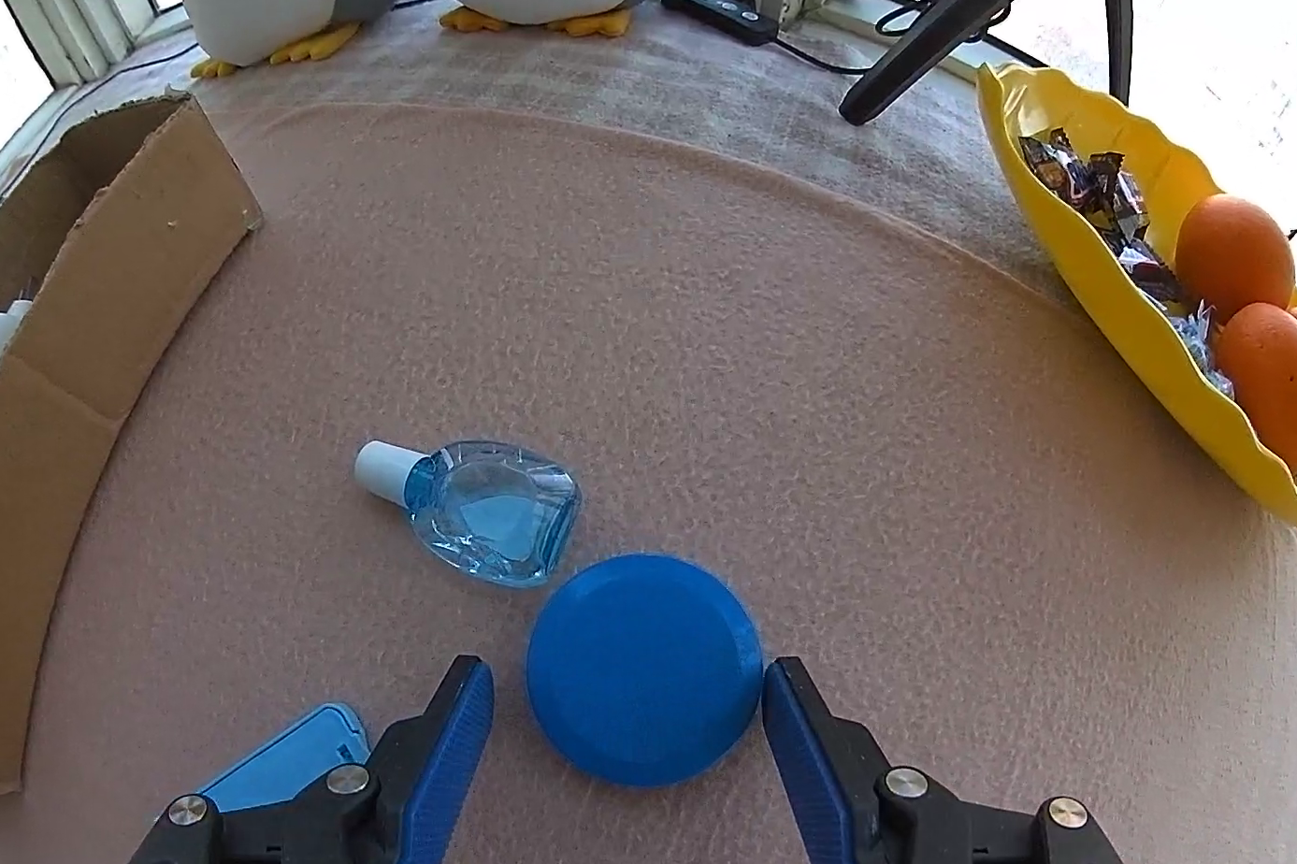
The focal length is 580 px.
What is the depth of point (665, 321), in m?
0.154
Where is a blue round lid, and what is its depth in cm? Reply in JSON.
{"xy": [646, 660], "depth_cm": 11.3}
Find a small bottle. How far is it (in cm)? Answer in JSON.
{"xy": [495, 508], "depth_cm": 12.4}
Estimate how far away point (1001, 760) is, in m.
0.119
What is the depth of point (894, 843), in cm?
6.4
